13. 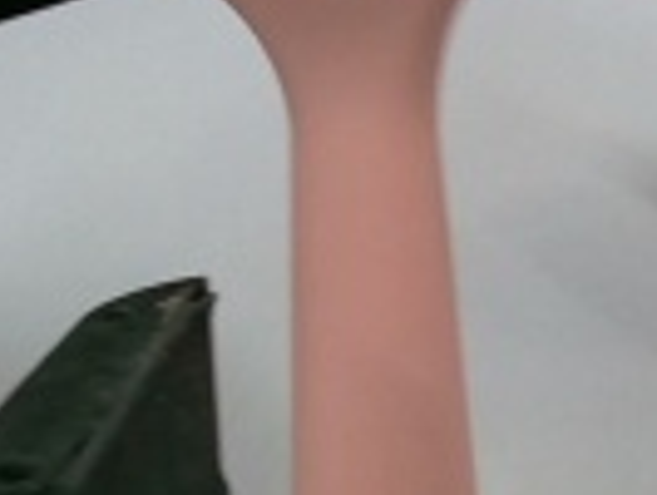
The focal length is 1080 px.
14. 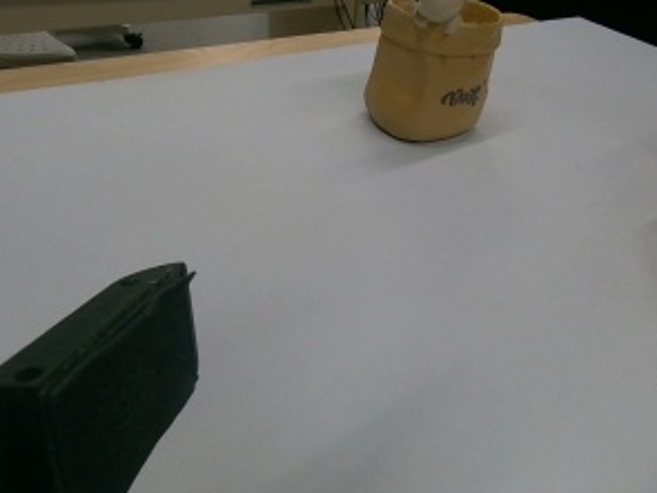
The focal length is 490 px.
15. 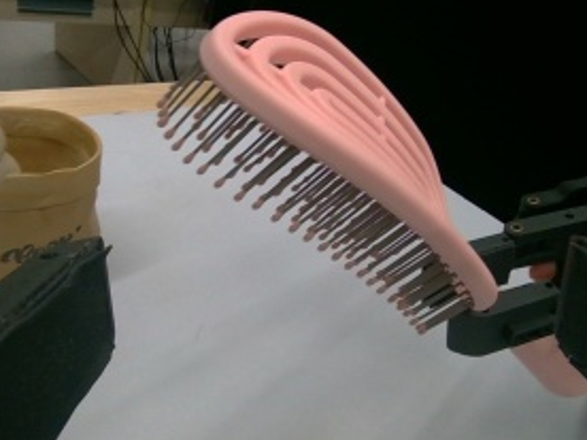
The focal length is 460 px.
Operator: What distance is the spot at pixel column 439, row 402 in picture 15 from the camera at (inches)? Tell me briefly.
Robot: Approximately 10.8 in.
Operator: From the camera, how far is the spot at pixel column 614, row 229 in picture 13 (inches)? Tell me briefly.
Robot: Depth: 12.8 in.
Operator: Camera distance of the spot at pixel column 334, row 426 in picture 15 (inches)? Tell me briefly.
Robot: About 9.5 in.
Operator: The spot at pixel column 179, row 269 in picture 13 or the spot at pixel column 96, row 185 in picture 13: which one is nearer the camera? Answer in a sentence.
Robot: Pretty sure it's the spot at pixel column 179, row 269 in picture 13.
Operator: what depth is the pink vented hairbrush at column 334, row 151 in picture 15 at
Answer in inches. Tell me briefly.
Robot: Approximately 4.1 in.
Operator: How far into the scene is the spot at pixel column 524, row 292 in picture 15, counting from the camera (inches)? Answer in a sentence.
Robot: It's roughly 6.6 in from the lens.
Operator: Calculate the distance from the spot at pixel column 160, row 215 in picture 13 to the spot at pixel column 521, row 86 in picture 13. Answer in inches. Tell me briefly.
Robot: 5.7 in or so.
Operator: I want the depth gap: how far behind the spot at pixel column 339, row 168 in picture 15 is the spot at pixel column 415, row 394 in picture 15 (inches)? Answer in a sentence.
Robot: I'd say 6.6 in.
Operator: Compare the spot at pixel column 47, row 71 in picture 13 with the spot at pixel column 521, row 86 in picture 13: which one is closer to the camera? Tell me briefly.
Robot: Closer: the spot at pixel column 521, row 86 in picture 13
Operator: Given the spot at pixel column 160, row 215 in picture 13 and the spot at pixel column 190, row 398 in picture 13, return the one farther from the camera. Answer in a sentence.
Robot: I think the spot at pixel column 160, row 215 in picture 13.
